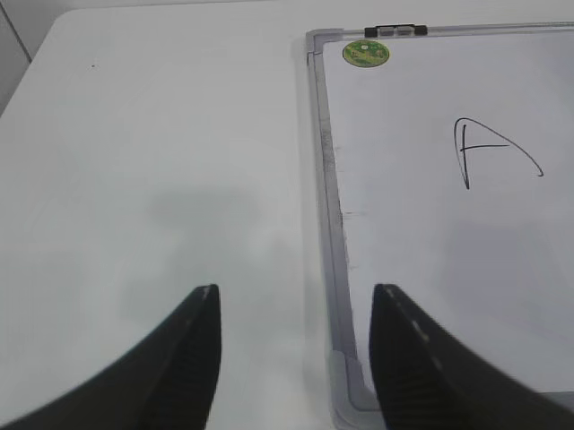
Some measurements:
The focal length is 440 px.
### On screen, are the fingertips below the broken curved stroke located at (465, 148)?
yes

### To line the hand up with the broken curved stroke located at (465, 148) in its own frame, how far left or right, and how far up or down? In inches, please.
right 6.6 inches, then down 1.2 inches

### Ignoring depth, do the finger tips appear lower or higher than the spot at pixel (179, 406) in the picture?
higher

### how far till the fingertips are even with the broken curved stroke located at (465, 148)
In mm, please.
322 millimeters

